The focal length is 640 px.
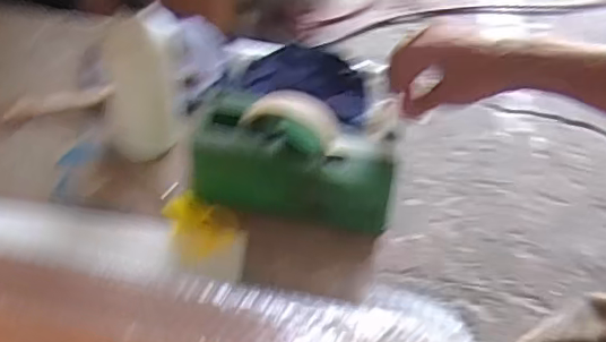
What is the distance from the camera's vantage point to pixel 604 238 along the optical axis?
1.671 meters

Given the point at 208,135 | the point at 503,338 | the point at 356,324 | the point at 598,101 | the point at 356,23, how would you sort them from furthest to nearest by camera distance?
the point at 356,23 > the point at 503,338 > the point at 208,135 > the point at 356,324 > the point at 598,101

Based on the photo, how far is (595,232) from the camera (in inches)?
66.40

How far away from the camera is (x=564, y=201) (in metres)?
1.758

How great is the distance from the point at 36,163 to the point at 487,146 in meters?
1.426

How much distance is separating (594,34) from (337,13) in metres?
0.904

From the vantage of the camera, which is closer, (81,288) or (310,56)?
(81,288)

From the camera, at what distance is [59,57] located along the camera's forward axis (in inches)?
29.40

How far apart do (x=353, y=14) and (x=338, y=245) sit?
161.9 cm

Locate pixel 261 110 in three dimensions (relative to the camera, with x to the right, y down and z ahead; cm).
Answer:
(-3.8, -5.5, 58.3)

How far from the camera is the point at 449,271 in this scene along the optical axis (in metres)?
1.583

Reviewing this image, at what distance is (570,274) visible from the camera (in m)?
1.608

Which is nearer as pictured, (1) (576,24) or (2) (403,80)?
(2) (403,80)

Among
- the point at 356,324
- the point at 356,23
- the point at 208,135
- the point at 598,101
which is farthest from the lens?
the point at 356,23

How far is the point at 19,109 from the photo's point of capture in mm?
701

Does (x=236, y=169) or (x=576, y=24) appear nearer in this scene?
(x=236, y=169)

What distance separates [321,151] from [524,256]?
1.190 metres

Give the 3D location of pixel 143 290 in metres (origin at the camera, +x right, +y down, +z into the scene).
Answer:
(-0.136, 0.101, 0.541)

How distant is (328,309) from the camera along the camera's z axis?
1.785ft

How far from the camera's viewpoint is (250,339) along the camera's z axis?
51.3 cm

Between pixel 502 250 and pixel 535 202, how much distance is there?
0.206 meters

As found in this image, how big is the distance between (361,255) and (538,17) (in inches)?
73.60

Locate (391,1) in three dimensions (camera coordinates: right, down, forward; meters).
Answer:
(0.308, -0.587, 2.214)
